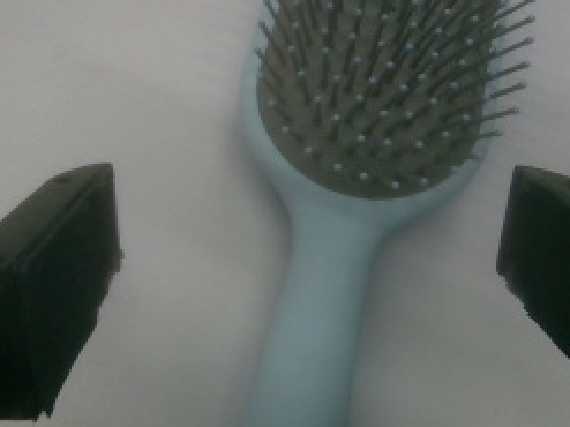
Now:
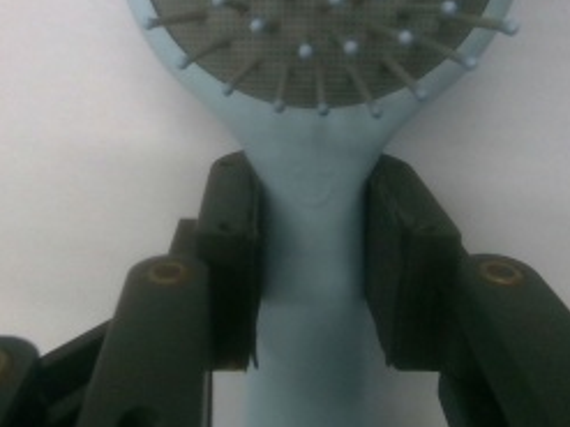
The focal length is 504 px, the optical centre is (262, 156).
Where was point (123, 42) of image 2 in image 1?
[212, 91]
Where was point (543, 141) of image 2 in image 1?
hidden
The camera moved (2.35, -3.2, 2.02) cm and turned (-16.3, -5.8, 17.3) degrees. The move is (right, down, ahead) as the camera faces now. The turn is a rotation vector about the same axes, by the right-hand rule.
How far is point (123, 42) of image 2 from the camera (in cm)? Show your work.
Same point in image 1: (212, 91)
Lens distortion: small
Corrected for the turn = (212, 91) rotated by (16.3, 5.8, -17.3) degrees = (220, -49)
Disparity in x = 220 − 123 = 97 px
Pixels from centre = 220 − 262 = -42 px
Depth = (focal length × move right − pixels from centre × move ahead) / disparity = (504 × 2.35 − (-42) × 2.02) / 97 = (1184.4 − (-84.84)) / 97 = 1269.24 / 97 = 13.1 cm
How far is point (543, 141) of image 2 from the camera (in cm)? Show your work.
Same point in image 1: hidden, so can't triangulate
Depth ≈ 11.8 cm
